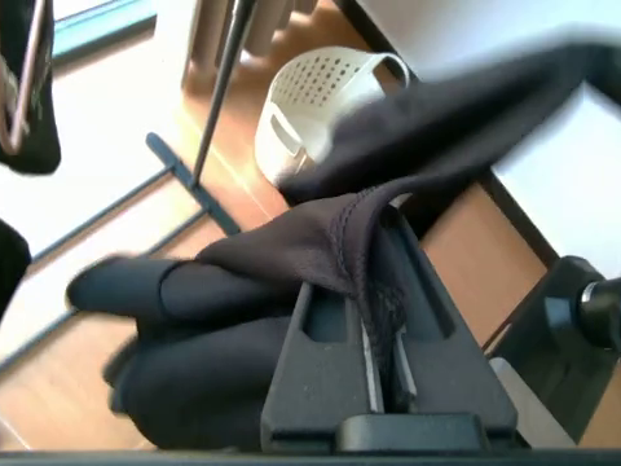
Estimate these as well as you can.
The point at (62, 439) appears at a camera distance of 3.5 feet.
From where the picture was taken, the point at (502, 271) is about 5.4 feet away.
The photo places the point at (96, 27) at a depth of 4.2 feet.
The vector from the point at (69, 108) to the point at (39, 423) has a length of 2.8 feet.
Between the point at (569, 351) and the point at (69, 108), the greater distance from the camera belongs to the point at (69, 108).
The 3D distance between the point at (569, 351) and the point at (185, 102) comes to 4.2 feet.
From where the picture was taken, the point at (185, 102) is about 4.6 feet away.
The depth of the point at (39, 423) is 3.4 feet.
